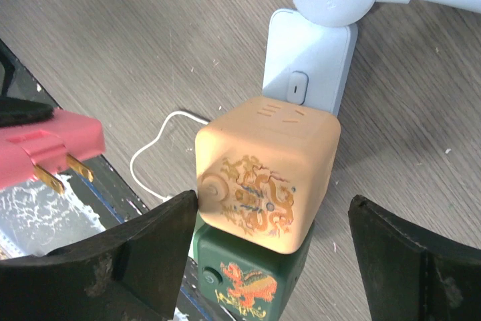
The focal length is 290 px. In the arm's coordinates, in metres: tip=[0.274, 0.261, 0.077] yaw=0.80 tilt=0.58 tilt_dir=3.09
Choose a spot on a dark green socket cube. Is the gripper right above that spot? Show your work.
Dark green socket cube: at (248, 275)
Spot straight below the gripper: (271, 199)
Offset right in the image ≈ -0.008 m
Offset up in the image ≈ -0.042 m
Image right, in the arm's axes = (cos(yaw), sin(yaw)) = (cos(0.80), sin(0.80)) = (0.697, 0.717)
Image up, in the arm's axes = (-sin(yaw), cos(yaw)) = (-0.717, 0.697)
Move = offset right * image right + offset up * image up = -0.008 * (0.697, 0.717) + (-0.042) * (-0.717, 0.697) = (0.025, -0.035) m
Target = tip + move = (0.274, 0.261) + (0.025, -0.035) = (0.299, 0.226) m
Distance to move = sqrt(0.025^2 + (-0.035)^2) = 0.043 m
Lined up (within 0.02 m)? 0.043 >= 0.02, so no
